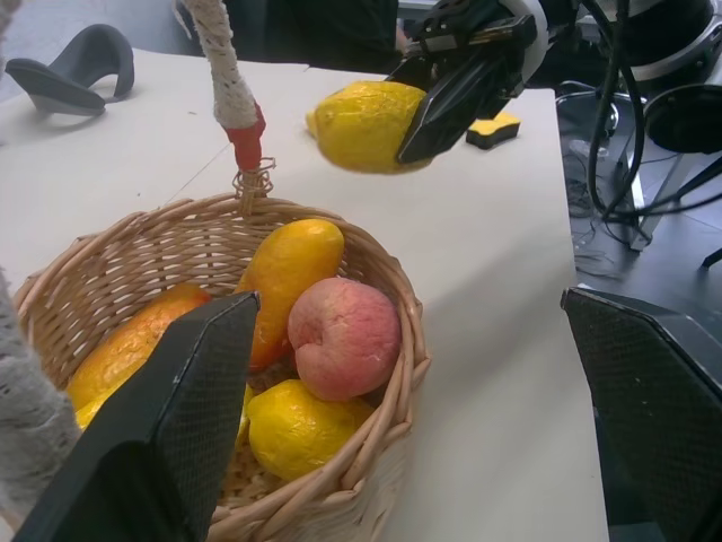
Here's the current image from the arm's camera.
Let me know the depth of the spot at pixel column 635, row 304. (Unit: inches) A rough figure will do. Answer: 3 inches
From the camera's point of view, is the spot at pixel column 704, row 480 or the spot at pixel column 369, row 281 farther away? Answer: the spot at pixel column 369, row 281
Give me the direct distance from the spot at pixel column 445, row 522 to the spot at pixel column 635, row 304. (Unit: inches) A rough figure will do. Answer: 8 inches
